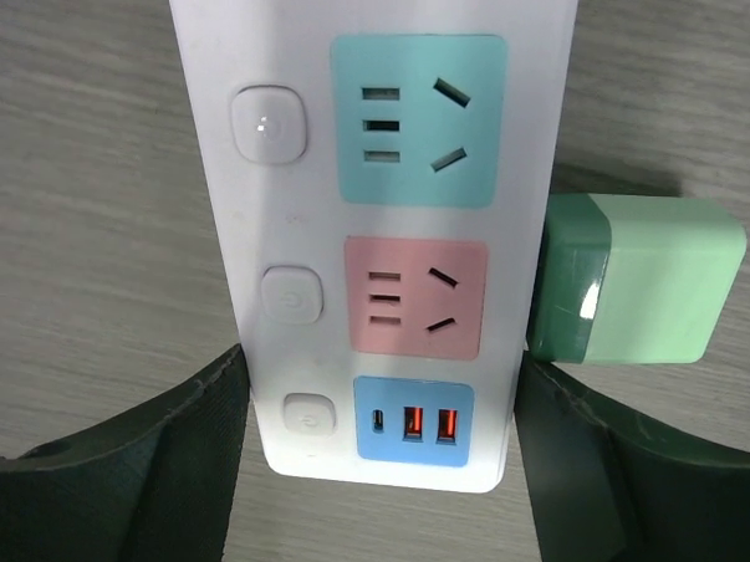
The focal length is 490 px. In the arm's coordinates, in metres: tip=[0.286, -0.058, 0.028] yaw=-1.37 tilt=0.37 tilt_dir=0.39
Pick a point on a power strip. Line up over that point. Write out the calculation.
Power strip: at (377, 133)
Going straight down, the gripper lands at: (388, 360)
Error right in the image ≈ -0.001 m
Error up in the image ≈ 0.071 m
Image right, in the arm's axes = (cos(yaw), sin(yaw)) = (cos(-1.37), sin(-1.37)) = (0.199, -0.980)
Image up, in the arm's axes = (-sin(yaw), cos(yaw)) = (0.980, 0.199)
Move = error right × image right + error up × image up = -0.001 × (0.199, -0.980) + 0.071 × (0.980, 0.199) = (0.069, 0.015) m
Target = tip + move = (0.286, -0.058) + (0.069, 0.015) = (0.355, -0.043) m
Distance to move = √(0.069² + 0.015²) = 0.071 m
Lined up to begin with (within 0.02 m)? 0.071 ≥ 0.02, so no
